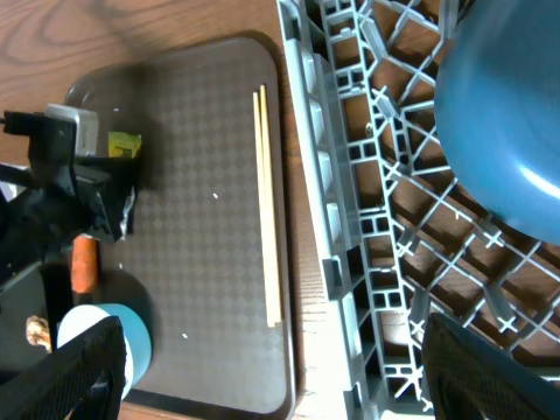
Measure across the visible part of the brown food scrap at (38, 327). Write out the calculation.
Actual size ≈ 4.0 cm
Opposite edges: (38, 316), (38, 345)
Size in the image = 345 - 316 = 29 px
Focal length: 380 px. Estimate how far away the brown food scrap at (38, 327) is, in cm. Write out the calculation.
Distance from the camera = focal length * actual size / size in the image = 380 * 4.0 / 29 = 52.4 cm
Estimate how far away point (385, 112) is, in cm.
31.4
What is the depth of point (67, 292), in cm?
50.5
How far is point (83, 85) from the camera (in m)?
0.482
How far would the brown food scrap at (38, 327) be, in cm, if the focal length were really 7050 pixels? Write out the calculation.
Distance from the camera = focal length * actual size / size in the image = 7050 * 4.0 / 29 = 972.4 cm
